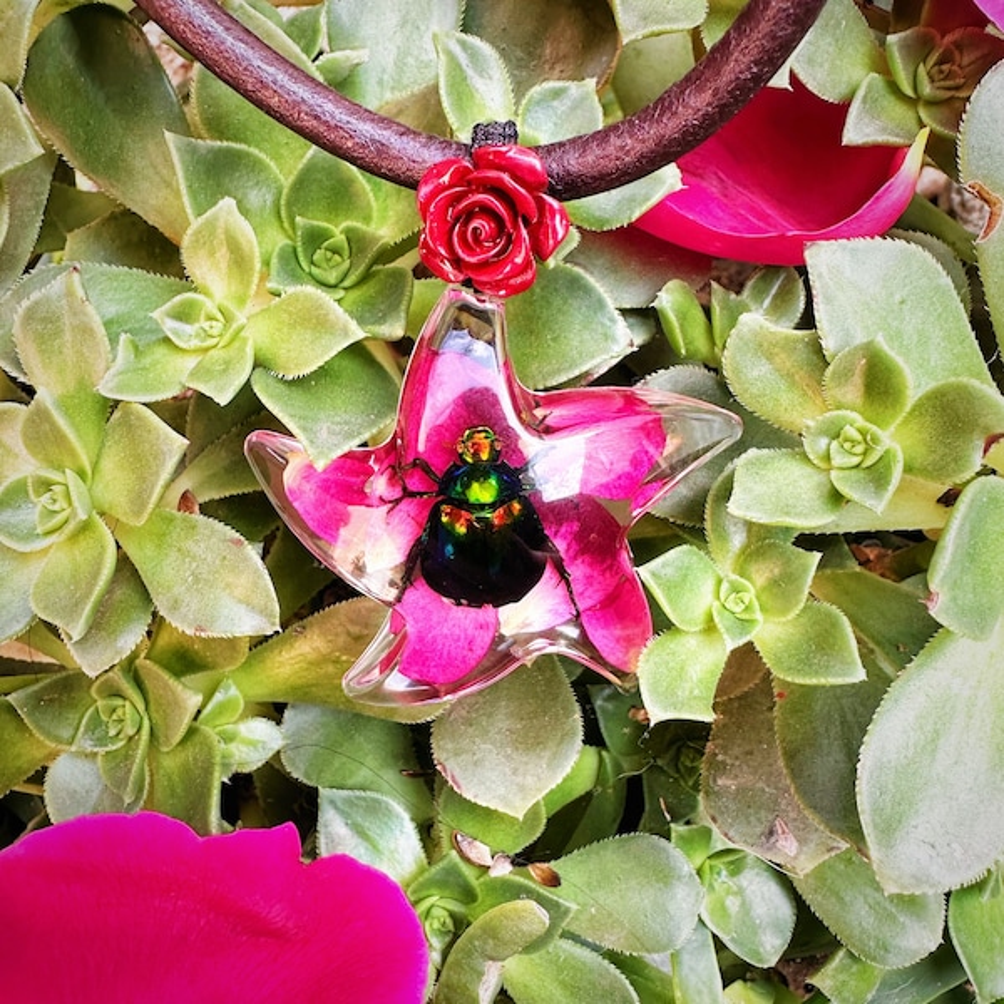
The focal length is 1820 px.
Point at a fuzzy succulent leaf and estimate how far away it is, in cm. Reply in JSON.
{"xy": [201, 574], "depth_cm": 15.1}
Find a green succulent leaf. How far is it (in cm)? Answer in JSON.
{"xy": [758, 783], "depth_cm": 16.2}
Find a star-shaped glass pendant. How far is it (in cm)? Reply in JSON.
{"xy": [491, 511], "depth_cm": 14.7}
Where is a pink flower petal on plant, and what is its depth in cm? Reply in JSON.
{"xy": [783, 184], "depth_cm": 16.8}
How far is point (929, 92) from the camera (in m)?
0.160
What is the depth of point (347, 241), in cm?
15.7
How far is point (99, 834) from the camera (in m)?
0.136
